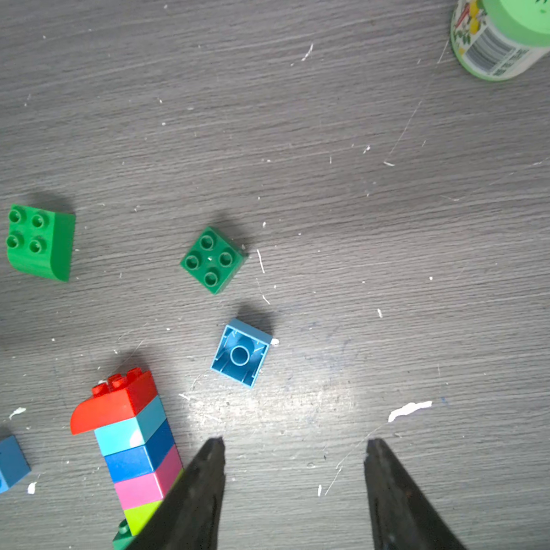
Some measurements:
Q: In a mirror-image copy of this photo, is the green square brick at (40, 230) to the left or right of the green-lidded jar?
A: right
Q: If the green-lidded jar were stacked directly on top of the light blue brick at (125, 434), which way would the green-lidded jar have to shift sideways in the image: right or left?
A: left
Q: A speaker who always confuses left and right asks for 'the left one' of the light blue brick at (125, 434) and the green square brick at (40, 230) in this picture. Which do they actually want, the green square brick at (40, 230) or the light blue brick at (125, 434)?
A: the light blue brick
